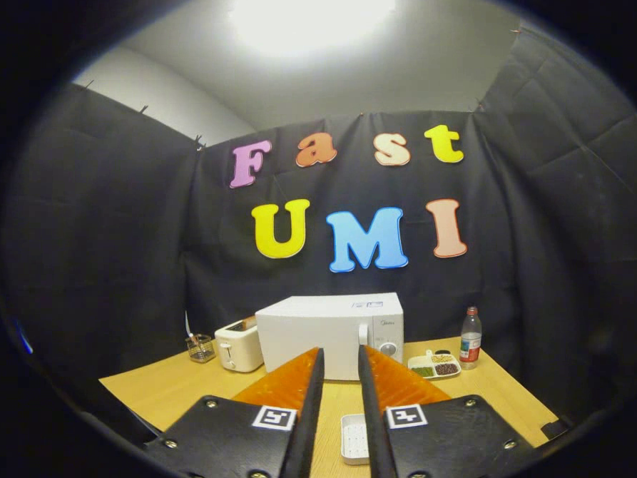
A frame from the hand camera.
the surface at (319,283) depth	1.01 meters
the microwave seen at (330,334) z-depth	0.53 meters
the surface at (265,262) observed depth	1.10 meters
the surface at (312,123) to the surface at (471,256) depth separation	0.39 meters
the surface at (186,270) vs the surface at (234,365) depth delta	0.58 meters
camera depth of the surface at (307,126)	1.25 meters
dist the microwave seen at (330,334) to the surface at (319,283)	0.48 meters
